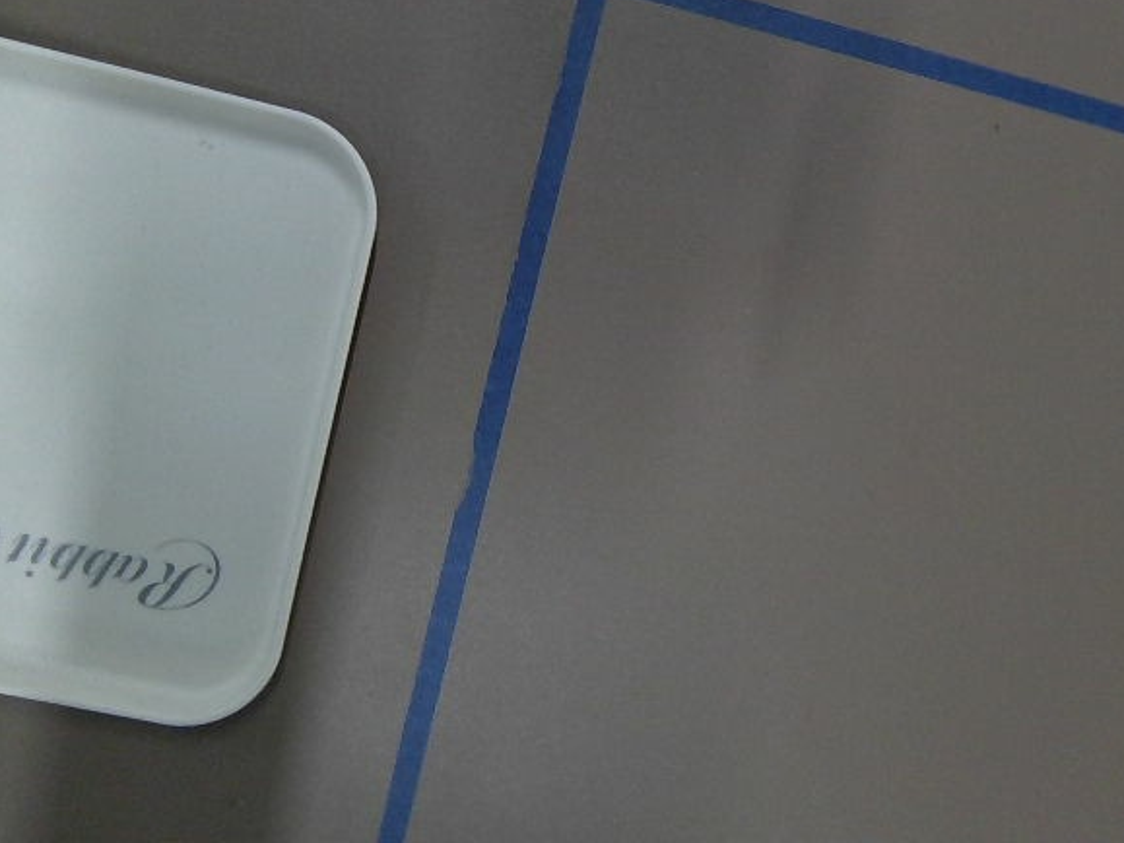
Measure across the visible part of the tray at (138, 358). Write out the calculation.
Physical size ≈ 23.0 cm
Opposite edges: (62, 703), (178, 83)
Apparent size = √((178 − 62)² + (703 − 83)²) = 631 px
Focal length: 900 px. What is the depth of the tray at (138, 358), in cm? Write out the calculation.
Distance from the camera = focal length × physical size ÷ apparent size = 900 × 23.0 ÷ 631 = 32.8 cm
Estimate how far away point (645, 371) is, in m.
0.344
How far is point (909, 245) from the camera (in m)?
0.350
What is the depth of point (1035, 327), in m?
0.357
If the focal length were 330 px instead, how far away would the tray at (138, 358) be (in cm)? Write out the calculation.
Distance from the camera = focal length × physical size ÷ apparent size = 330 × 23.0 ÷ 631 = 12.0 cm
